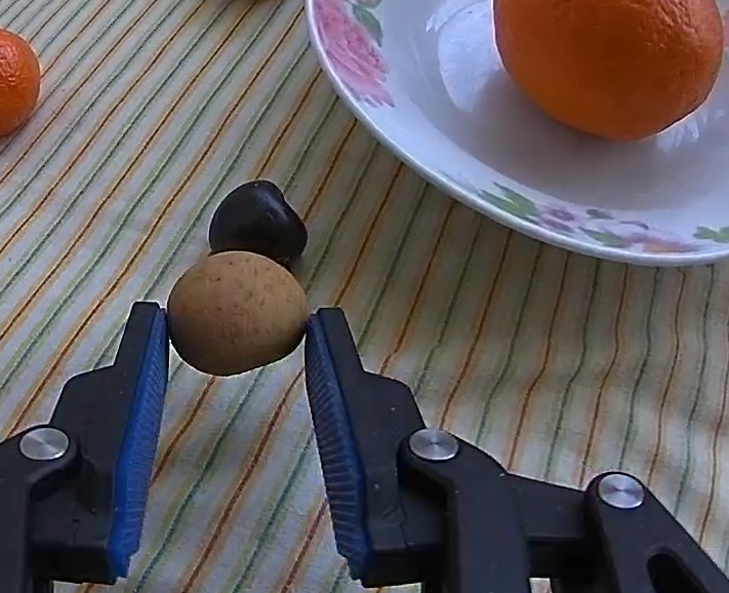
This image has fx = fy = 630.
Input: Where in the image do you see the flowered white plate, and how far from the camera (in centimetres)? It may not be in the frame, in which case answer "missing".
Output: 432,133, 16.3 cm
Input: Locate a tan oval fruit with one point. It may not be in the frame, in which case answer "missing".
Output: 239,315
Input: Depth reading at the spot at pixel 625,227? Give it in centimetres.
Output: Roughly 14.8 cm
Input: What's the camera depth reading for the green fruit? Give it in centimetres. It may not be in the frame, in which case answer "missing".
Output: missing
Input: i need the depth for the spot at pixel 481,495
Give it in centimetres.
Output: Roughly 7.9 cm
